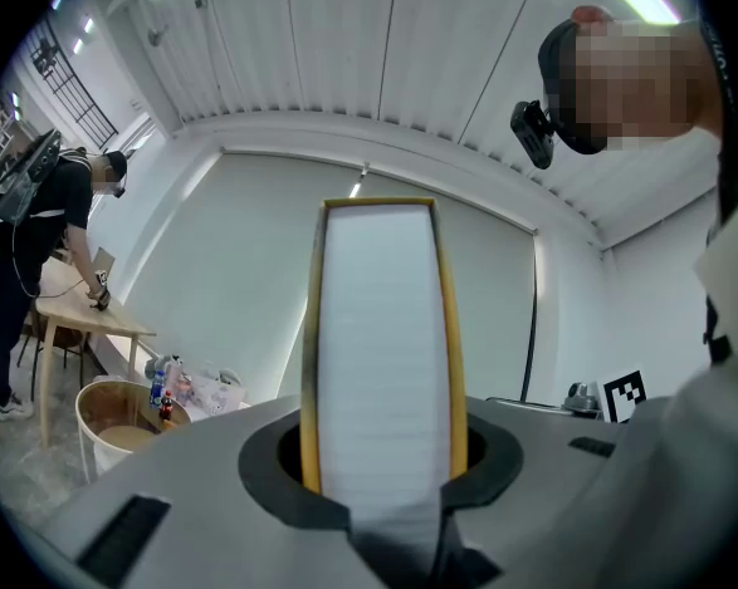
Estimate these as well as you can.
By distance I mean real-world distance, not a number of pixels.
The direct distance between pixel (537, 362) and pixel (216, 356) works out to 2.30 meters.
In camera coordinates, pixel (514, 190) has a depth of 1.24 meters.
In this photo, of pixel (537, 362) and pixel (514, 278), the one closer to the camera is pixel (537, 362).
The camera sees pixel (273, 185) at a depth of 1.41 meters.
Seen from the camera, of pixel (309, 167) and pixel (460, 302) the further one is pixel (309, 167).
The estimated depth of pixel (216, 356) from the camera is 1.07 meters.
